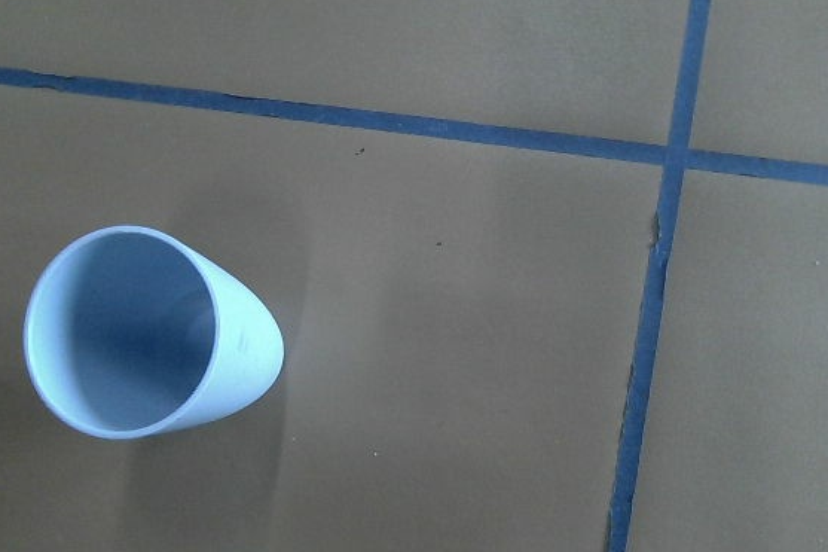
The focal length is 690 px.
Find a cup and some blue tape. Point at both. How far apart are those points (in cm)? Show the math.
Cup: pixel (146, 341), depth ≈ 33.6 cm
Blue tape: pixel (691, 58), depth ≈ 34.5 cm
Gap across the image ≈ 30.5 cm
Depth gap = 34.5 − 33.6 = 0.9 cm
Total distance = √(gap across the image² + depth gap²) = √(30.5² + 0.9²) = 30.5 cm
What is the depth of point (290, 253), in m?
0.359
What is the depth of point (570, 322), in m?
0.340
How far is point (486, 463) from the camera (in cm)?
33.9
